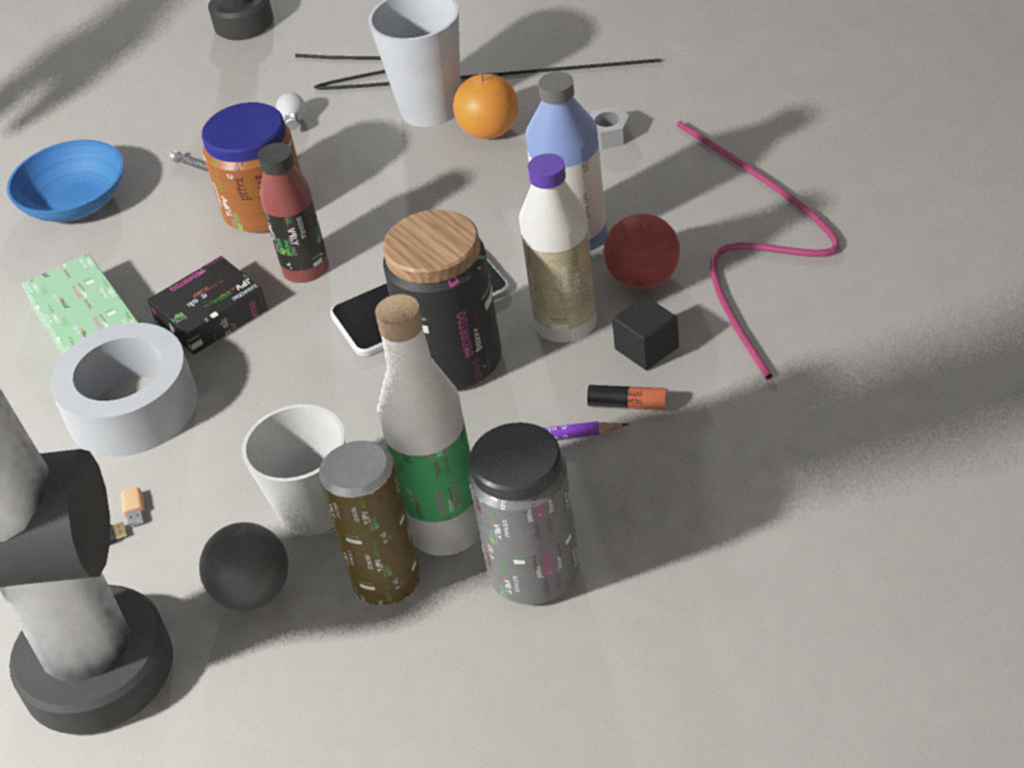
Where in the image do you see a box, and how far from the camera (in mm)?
(76, 301), 1439 mm

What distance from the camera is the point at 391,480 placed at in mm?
1118

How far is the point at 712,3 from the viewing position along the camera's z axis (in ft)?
5.66

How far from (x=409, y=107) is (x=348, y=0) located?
0.895ft

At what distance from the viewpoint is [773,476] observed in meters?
1.24

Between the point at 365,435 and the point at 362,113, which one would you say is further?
the point at 362,113

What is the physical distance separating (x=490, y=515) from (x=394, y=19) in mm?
682

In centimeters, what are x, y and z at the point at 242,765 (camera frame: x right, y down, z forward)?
(-18.9, 26.7, 111.3)

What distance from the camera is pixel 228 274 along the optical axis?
57.12 inches

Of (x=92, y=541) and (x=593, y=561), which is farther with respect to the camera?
(x=593, y=561)

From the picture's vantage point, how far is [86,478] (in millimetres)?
1060

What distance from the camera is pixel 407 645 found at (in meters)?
1.17

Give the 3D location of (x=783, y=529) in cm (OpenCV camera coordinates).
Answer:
(20.6, 11.0, 120.5)

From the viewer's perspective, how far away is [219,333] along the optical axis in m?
1.43

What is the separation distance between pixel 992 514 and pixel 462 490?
0.40 metres

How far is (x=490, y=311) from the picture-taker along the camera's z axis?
131.8cm

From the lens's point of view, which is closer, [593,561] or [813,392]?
[593,561]

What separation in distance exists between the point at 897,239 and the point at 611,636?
1.618 ft
